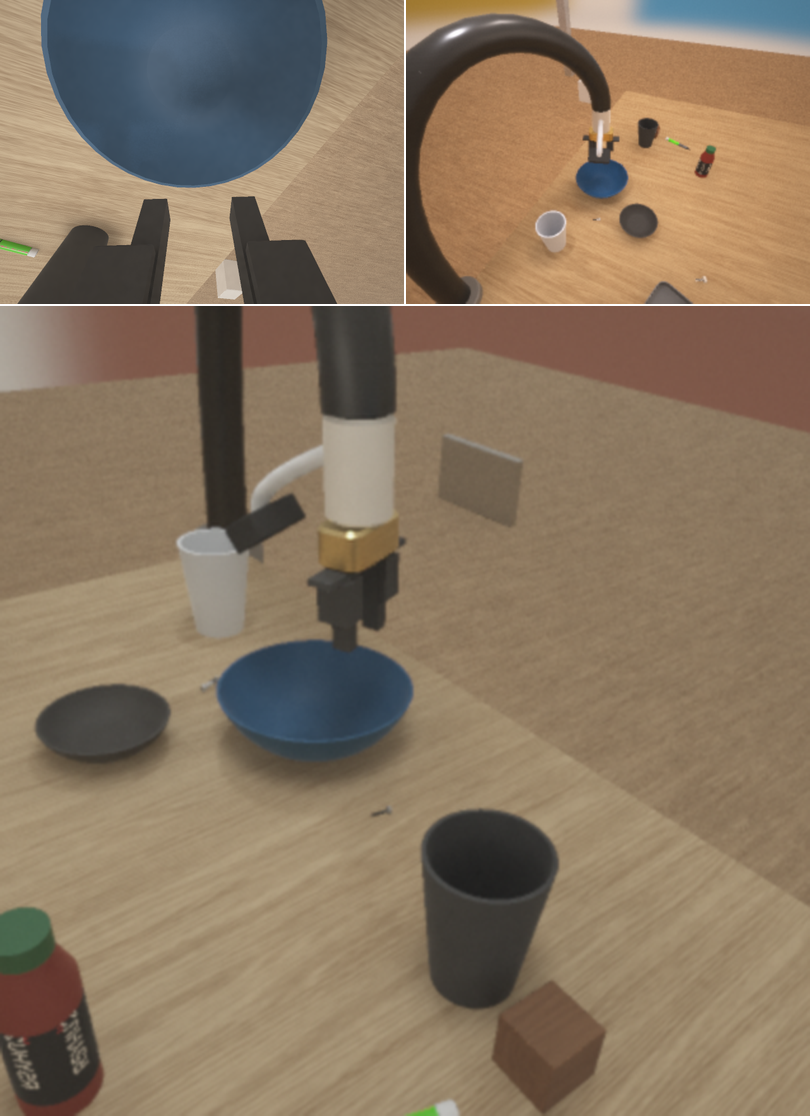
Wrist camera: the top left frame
the cup left/right of gripper:
left
the cup distance along gripper axis (cm):
5
